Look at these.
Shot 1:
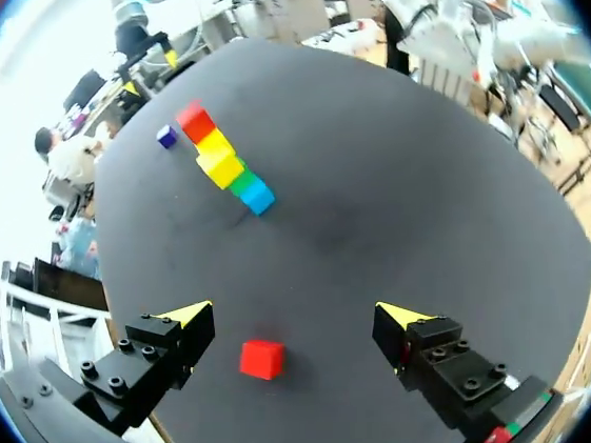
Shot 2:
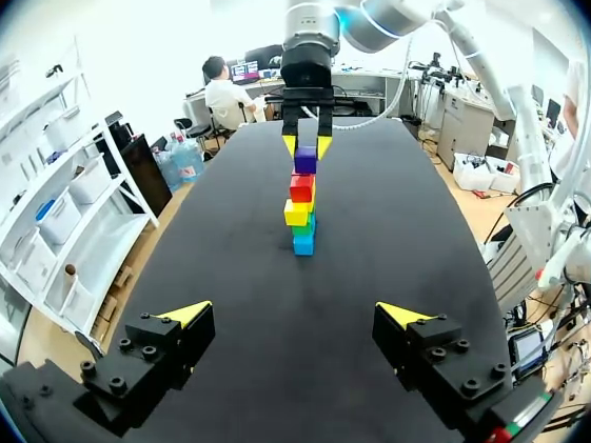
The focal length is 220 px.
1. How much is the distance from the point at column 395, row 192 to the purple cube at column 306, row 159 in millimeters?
265
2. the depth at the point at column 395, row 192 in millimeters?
468
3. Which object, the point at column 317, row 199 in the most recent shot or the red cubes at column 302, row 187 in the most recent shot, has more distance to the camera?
point at column 317, row 199 in the most recent shot
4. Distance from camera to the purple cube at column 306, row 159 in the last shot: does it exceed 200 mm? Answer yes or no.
yes
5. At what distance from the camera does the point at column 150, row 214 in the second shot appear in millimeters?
1572
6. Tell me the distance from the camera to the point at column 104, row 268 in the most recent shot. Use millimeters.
1142
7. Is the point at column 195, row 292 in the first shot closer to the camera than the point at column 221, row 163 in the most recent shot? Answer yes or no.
yes
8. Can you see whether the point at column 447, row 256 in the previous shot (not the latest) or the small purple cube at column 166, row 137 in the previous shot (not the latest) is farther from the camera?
small purple cube at column 166, row 137 in the previous shot (not the latest)
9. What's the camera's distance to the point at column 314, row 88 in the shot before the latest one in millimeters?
340
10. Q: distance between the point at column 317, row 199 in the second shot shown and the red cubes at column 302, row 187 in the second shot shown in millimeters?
156
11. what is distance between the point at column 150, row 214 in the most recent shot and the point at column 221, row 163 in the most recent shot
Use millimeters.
1347
